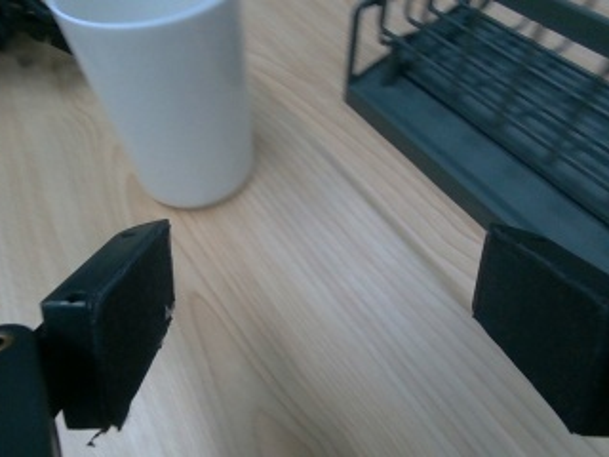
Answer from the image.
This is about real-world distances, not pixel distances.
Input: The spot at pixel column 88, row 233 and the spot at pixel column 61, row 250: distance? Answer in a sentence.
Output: The actual distance between the spot at pixel column 88, row 233 and the spot at pixel column 61, row 250 is close to 1.5 cm.
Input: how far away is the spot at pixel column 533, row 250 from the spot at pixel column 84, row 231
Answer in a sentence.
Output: The distance of the spot at pixel column 84, row 231 from the spot at pixel column 533, row 250 is about 20.2 cm.
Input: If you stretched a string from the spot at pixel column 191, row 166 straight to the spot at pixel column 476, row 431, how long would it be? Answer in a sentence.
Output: The direct distance between the spot at pixel column 191, row 166 and the spot at pixel column 476, row 431 works out to 16.0 cm.
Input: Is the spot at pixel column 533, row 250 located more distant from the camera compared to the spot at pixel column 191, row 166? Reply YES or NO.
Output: NO.
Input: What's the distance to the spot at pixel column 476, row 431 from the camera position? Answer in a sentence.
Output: The z-distance from the camera to the spot at pixel column 476, row 431 is 15.5 cm.
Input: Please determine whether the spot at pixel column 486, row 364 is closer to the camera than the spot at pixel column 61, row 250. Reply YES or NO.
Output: YES.
